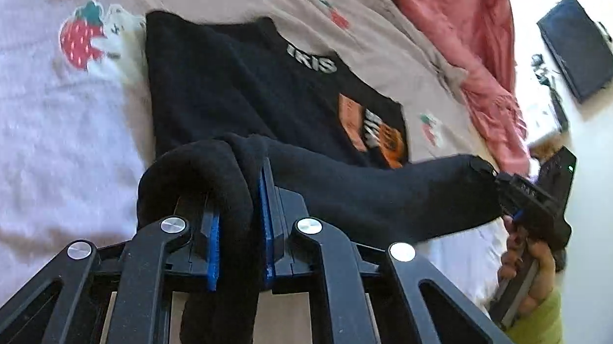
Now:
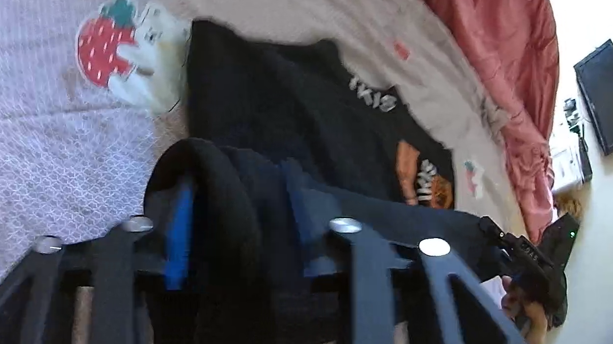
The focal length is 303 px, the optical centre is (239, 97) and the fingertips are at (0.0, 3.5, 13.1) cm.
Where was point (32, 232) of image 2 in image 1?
[39, 178]
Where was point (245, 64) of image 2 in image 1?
[193, 45]
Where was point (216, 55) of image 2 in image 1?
[165, 36]
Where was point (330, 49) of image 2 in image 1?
[267, 25]
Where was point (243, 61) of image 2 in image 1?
[191, 42]
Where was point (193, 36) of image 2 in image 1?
[148, 27]
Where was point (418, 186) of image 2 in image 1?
[365, 132]
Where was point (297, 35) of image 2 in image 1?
[235, 15]
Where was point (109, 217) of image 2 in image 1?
[97, 163]
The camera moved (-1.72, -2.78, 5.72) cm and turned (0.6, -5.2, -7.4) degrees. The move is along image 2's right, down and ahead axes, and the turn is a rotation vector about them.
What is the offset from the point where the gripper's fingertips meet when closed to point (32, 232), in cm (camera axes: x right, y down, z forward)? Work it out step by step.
Match in image 1: (39, 178)
Lens distortion: too large to triangulate
Depth ≈ 11.2 cm
Right of the camera ≈ -10.1 cm
Down from the camera ≈ 6.6 cm
From the fingertips = (right, down, depth) − fingertips = (-10.1, 6.6, 11.2) − (0.0, 3.5, 13.1) = (-10.1, 3.1, -1.9) cm
Between the fingers? no
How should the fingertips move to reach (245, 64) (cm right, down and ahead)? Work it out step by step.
Match in image 1: (193, 45)
Lens distortion: too large to triangulate
Depth ≈ 20.6 cm
Right of the camera = (x − centre x) × depth ÷ focal length = (245 − 239) × 20.6 ÷ 303 = 0.4 cm
Down from the camera = (y − centre y) × depth ÷ focal length = (64 − 97) × 20.6 ÷ 303 = -2.2 cm
From the fingertips = (right, down, depth) − fingertips = (0.4, -2.2, 20.6) − (0.0, 3.5, 13.1) = (0.4, -5.7, 7.5) cm
Between the fingers? no
